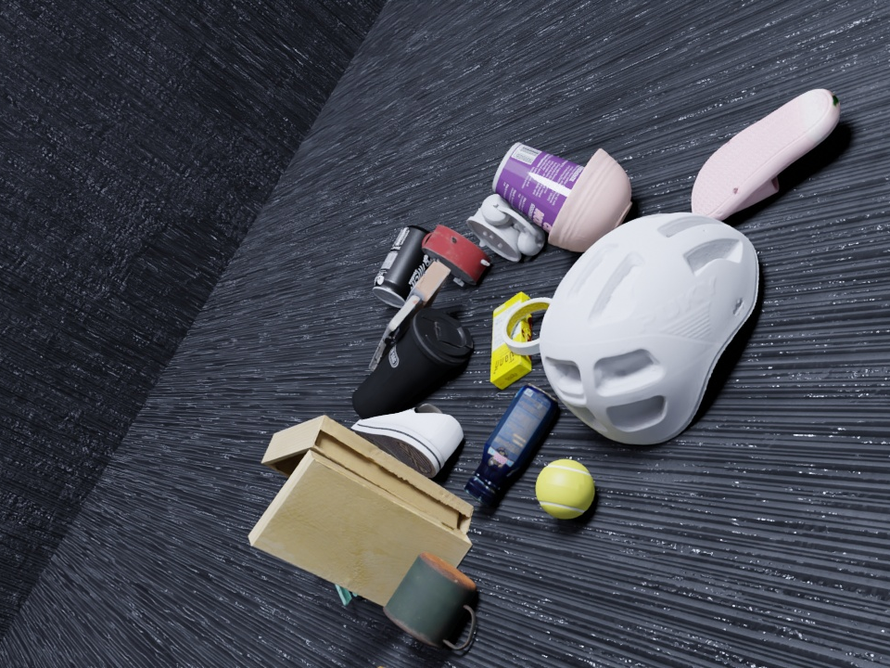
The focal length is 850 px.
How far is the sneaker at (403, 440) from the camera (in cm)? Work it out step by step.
Edges: (357, 421), (439, 472)
Actual span across the view: about 14.5 cm
Span in the image = sqrt((439 - 357)^2 + (472 - 421)^2) = 97 px
Distance = focal length * actual span / span in the image = 850 * 14.5 / 97 = 127.1 cm
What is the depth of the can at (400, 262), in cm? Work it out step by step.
Edges: (425, 228), (384, 303)
Actual span across the view: about 16.3 cm
Span in the image = sqrt((425 - 384)^2 + (303 - 228)^2) = 85 px
Distance = focal length * actual span / span in the image = 850 * 16.3 / 85 = 163.0 cm
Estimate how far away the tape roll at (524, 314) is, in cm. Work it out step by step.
Edges: (529, 299), (529, 355)
Actual span across the view: about 7.9 cm
Span in the image = 355 - 299 = 56 px
Distance = focal length * actual span / span in the image = 850 * 7.9 / 56 = 119.9 cm
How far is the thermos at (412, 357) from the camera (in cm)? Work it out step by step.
Edges: (446, 313), (365, 418)
Actual span across the view: about 21.3 cm
Span in the image = sqrt((446 - 365)^2 + (418 - 313)^2) = 133 px
Distance = focal length * actual span / span in the image = 850 * 21.3 / 133 = 136.1 cm
